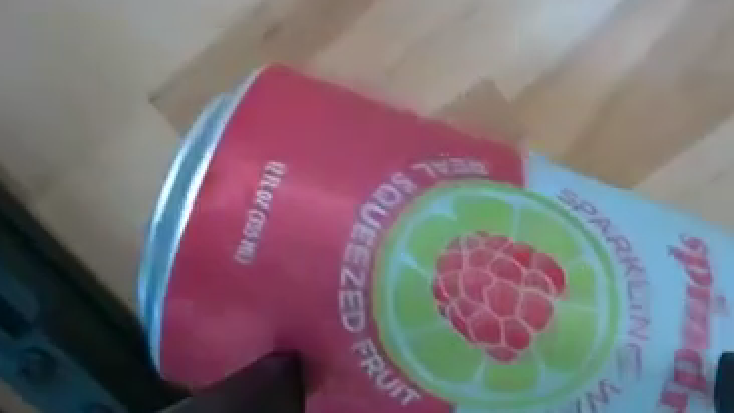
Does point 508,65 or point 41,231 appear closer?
point 508,65

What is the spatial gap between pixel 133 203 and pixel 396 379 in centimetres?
9.8

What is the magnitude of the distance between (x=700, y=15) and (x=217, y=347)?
126 millimetres

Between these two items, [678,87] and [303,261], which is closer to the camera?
[303,261]

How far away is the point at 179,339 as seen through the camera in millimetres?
112

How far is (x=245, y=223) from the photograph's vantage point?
0.105 m

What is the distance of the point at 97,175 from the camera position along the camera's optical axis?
173 mm

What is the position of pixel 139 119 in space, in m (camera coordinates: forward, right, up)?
(0.167, -0.054, 0.020)

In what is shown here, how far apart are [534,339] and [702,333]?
31 millimetres

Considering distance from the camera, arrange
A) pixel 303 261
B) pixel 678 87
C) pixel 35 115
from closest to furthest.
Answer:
pixel 303 261 → pixel 678 87 → pixel 35 115

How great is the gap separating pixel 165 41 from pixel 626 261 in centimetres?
11.5

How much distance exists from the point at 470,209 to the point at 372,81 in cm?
6.1

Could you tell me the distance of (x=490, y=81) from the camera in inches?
6.07

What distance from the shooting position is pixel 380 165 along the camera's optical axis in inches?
4.32

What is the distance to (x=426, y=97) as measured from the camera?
0.157 meters

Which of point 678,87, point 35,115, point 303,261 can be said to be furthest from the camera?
point 35,115

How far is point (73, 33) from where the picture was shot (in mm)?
162

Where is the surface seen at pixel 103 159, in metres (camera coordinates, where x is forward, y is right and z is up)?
(0.171, -0.064, 0.011)

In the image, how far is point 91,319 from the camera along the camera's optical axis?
0.537 ft

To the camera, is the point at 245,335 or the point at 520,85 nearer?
the point at 245,335

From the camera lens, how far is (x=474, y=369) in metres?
0.102

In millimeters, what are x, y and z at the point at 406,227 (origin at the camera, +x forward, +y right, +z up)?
(104, 6, -3)

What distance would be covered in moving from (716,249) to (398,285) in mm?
62
